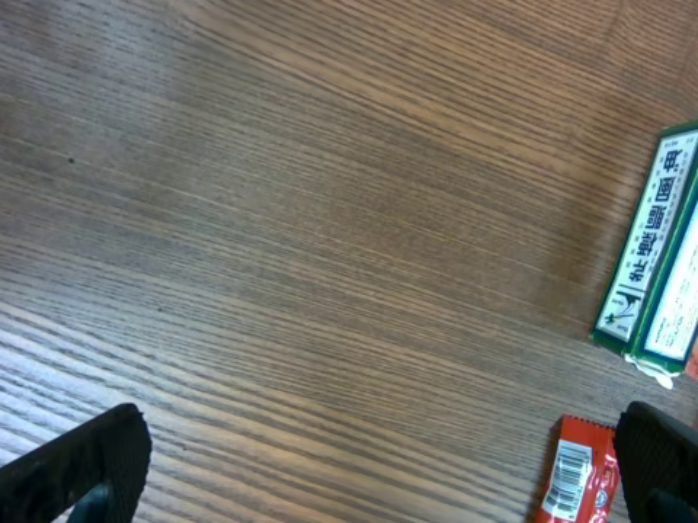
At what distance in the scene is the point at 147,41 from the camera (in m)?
0.18

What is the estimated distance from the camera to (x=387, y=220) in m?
0.19

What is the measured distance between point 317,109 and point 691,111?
0.16 m

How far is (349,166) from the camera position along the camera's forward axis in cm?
18.9

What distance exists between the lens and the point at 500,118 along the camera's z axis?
0.618 feet

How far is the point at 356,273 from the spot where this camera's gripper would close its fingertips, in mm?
103

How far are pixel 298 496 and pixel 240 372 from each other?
6.0 centimetres

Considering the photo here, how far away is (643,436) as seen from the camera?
82 mm

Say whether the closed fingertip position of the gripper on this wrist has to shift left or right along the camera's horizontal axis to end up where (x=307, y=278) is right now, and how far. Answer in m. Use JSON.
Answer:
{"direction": "left", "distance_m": 0.023}

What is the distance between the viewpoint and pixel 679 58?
0.613 feet

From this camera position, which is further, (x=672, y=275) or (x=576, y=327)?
(x=576, y=327)

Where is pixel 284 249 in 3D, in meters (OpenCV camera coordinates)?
(-0.026, -0.005, 0.192)

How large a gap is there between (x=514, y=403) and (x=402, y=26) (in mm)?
163

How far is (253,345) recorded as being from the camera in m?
0.20

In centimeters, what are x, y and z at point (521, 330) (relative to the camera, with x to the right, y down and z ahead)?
(7.4, 3.0, 19.7)

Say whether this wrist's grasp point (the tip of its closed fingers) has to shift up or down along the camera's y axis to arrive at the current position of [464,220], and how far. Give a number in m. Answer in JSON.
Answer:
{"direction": "up", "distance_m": 0.051}

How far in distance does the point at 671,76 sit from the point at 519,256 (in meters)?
0.10

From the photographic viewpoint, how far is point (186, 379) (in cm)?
19.7

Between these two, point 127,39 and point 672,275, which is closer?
point 672,275

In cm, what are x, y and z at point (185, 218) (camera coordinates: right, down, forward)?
(-6.4, -1.7, 19.1)

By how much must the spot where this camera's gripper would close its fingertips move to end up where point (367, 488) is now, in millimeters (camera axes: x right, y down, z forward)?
(2, 65, 109)

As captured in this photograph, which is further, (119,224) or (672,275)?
(119,224)

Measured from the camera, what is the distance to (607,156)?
7.50 inches

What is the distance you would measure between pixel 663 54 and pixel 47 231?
25.9 centimetres

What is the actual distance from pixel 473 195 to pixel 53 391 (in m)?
0.19
